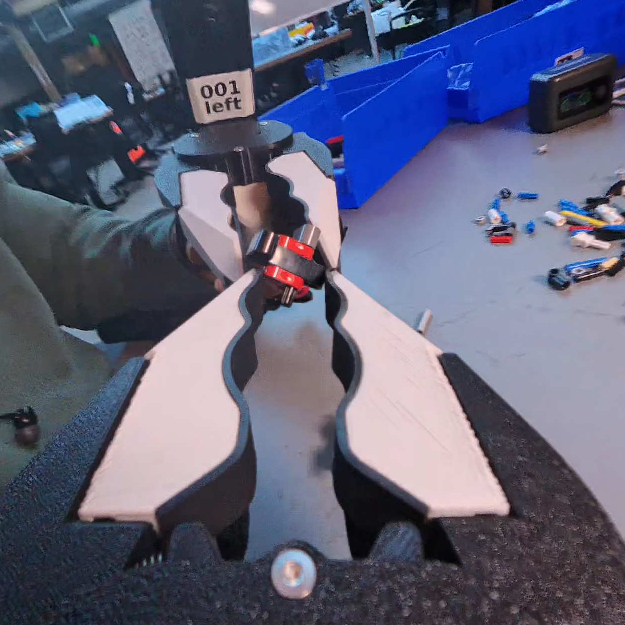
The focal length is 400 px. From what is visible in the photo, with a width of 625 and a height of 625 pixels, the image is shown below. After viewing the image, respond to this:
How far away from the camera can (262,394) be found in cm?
27.4

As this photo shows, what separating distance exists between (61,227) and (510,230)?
0.404 meters

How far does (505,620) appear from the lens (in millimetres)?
48

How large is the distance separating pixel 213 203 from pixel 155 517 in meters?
0.155

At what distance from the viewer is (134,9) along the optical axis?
1984 millimetres

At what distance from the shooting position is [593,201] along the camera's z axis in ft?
1.094

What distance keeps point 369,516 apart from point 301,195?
0.490 feet

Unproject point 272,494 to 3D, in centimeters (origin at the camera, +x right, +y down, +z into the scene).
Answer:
(-2.2, 9.7, 21.1)

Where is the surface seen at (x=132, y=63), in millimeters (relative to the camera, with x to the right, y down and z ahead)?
(-952, -1303, 2080)

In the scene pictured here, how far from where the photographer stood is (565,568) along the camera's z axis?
0.188 ft

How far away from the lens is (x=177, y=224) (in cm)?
30.1

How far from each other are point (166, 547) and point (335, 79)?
29.37 inches

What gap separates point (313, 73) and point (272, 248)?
3.385 m

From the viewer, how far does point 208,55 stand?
225 mm

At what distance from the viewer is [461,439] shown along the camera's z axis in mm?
76

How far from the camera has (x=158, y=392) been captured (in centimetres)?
8.3

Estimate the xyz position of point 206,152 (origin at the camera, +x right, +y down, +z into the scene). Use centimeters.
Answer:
(-6.1, -9.1, 22.8)
